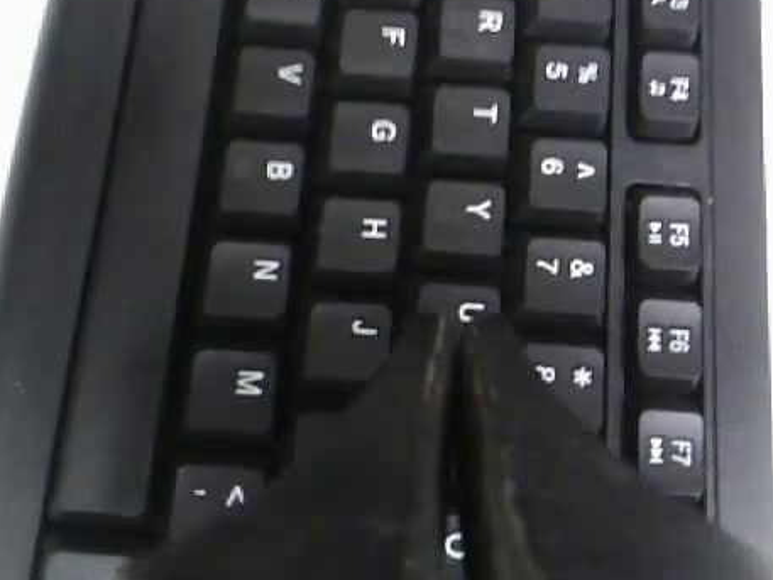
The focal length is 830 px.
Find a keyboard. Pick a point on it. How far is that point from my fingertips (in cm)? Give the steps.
Where the fingertips would meet: pixel (456, 418), depth ≈ 12.0 cm
Keyboard: pixel (376, 70), depth ≈ 15.8 cm
Ahead = object depth - fingertip depth = 15.8 - 12.0 = 3.8 cm
Right of the fingertips ≈ -1.5 cm
Down from the fingertips ≈ -5.5 cm
Total distance = √(ahead² + right² + down²) = √(3.8² + (-1.5)² + (-5.5)²) = 6.9 cm
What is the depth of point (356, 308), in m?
0.146
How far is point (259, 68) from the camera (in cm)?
15.8
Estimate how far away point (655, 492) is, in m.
0.071
